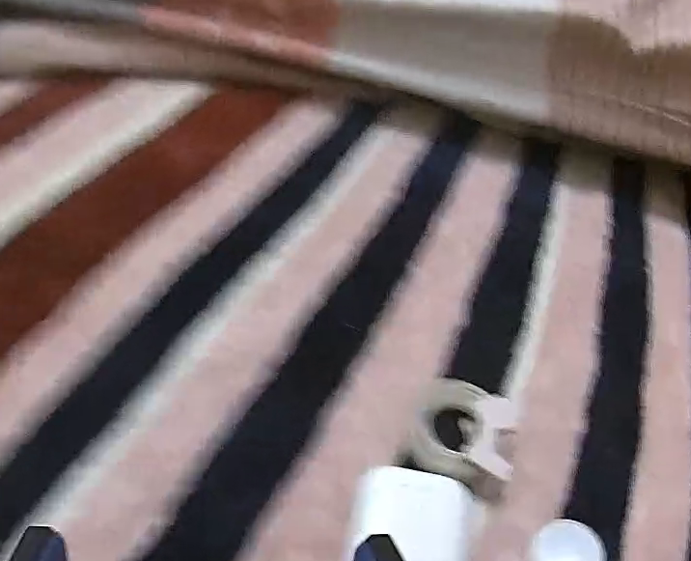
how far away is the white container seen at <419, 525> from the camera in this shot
0.176 metres
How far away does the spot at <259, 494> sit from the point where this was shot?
0.207 metres
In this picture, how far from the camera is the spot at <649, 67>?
0.364 metres
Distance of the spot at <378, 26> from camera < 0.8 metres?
yep
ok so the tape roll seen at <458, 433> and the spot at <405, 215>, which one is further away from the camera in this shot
the spot at <405, 215>
